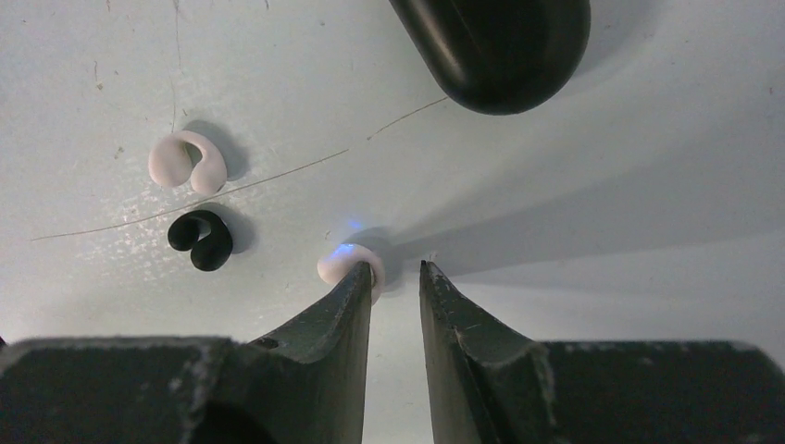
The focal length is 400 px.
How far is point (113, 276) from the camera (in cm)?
20.2
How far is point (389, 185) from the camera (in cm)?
13.9
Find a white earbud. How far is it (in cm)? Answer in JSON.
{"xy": [168, 162], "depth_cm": 14.7}
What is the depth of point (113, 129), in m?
0.160
